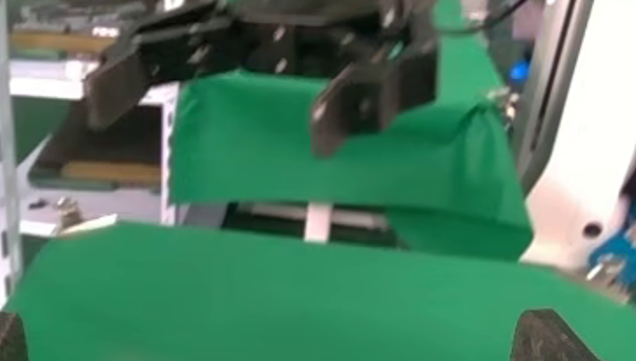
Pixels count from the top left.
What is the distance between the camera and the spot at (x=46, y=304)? Around 0.66 m.
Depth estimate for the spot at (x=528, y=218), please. About 1.42 m from the camera.
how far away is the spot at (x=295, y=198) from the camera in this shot Its depth is about 1.49 m.
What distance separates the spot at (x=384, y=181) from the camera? Roughly 1.50 m.
